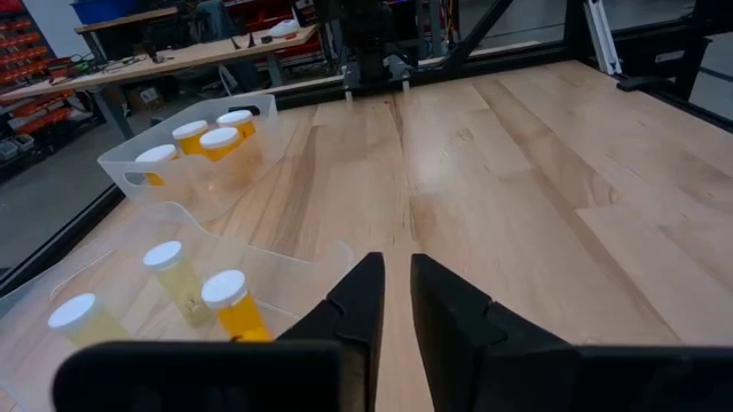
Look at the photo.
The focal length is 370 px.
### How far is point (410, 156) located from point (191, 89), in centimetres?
about 376.3 cm

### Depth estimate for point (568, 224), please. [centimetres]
about 31.1 cm

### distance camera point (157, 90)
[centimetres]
about 357.1 cm

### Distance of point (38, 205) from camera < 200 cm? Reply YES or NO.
NO

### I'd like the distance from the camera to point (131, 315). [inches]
about 12.1 in

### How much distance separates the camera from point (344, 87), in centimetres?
about 69.1 cm

